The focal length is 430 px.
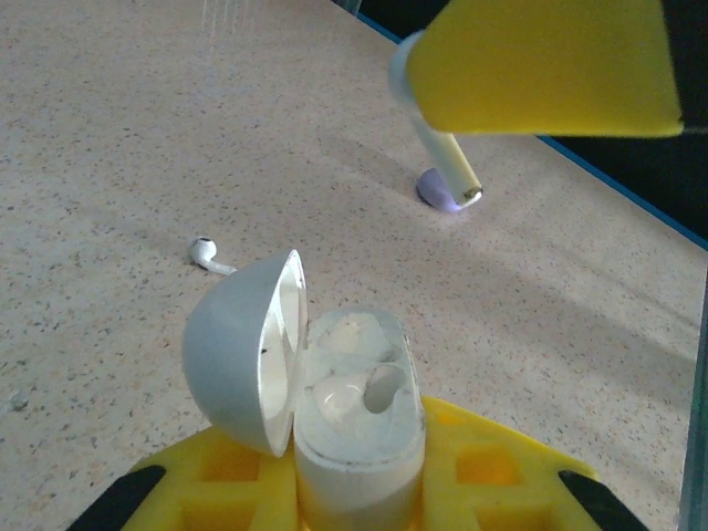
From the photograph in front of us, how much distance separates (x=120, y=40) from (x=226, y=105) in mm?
130

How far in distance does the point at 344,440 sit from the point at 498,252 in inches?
13.78

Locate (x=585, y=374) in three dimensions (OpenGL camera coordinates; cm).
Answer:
(17.0, -8.0, -31.3)

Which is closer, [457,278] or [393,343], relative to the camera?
[393,343]

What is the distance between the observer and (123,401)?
197 mm

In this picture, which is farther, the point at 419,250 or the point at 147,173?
the point at 419,250

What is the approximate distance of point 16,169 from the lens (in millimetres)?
266

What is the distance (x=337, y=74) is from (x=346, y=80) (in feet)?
0.044

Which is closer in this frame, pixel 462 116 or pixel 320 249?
pixel 462 116

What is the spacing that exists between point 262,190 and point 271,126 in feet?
0.322

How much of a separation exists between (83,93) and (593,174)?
633 millimetres

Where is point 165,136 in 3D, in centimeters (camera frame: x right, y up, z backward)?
(-14.9, 10.1, -33.8)

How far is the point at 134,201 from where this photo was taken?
281mm

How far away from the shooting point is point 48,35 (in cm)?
37.8

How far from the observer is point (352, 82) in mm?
529

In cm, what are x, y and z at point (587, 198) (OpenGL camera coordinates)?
(29.1, 8.2, -53.1)

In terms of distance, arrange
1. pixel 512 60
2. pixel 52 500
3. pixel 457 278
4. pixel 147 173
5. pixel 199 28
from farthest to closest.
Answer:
pixel 199 28 → pixel 457 278 → pixel 147 173 → pixel 52 500 → pixel 512 60

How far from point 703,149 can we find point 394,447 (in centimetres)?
69.2

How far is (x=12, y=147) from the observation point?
0.277m

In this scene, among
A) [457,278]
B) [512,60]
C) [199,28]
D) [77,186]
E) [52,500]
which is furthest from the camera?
[199,28]

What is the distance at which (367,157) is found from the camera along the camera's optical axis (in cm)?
41.8

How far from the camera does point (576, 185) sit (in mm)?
546

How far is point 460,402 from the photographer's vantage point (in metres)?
0.260
